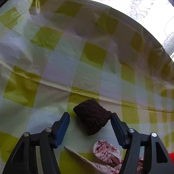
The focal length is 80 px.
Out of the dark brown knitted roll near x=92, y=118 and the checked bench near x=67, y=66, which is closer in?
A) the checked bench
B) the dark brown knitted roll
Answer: B)
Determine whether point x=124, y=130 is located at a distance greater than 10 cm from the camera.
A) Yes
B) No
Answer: B)
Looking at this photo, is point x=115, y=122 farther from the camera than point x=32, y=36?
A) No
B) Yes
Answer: A)
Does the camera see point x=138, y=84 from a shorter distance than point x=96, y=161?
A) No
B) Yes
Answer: A)
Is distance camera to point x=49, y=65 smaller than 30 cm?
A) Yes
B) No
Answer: A)
